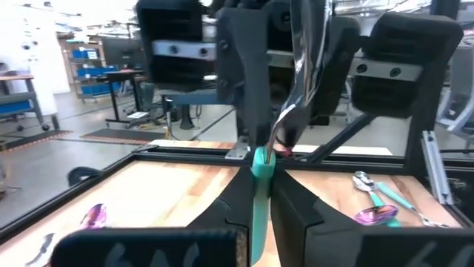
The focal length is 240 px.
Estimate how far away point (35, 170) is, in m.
2.74
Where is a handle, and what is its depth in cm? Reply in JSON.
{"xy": [382, 186], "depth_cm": 49.8}
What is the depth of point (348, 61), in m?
0.14
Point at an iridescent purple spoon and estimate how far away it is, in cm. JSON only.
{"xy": [374, 215], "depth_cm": 40.8}
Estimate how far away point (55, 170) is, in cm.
274.7
